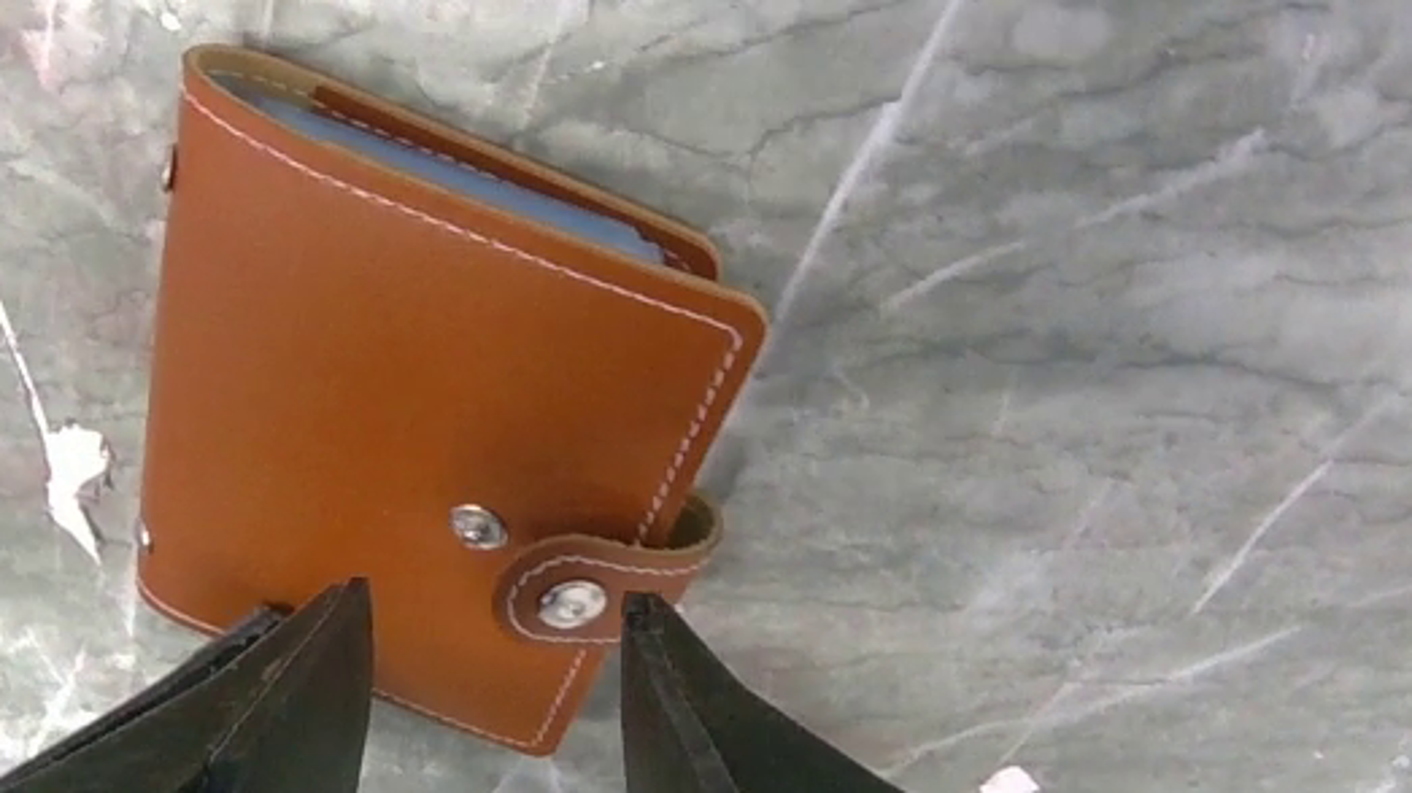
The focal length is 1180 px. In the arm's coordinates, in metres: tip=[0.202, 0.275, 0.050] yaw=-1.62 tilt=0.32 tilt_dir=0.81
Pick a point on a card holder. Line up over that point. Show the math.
Card holder: pixel (460, 341)
Going straight down, the gripper lands at: (529, 503)
Offset right in the picture ≈ -0.009 m
Offset up in the picture ≈ 0.026 m
Picture right, in the arm's axes = (cos(yaw), sin(yaw)) = (cos(-1.62), sin(-1.62)) = (-0.049, -0.999)
Picture up, in the arm's axes = (-sin(yaw), cos(yaw)) = (0.999, -0.049)
Move = offset right × picture right + offset up × picture up = -0.009 × (-0.049, -0.999) + 0.026 × (0.999, -0.049) = (0.026, 0.008) m
Goal = tip + move = (0.202, 0.275) + (0.026, 0.008) = (0.228, 0.283) m
Length of the move = √(0.026² + 0.008²) = 0.027 m
Lined up to begin with (within 0.02 m)? 0.027 ≥ 0.02, so no
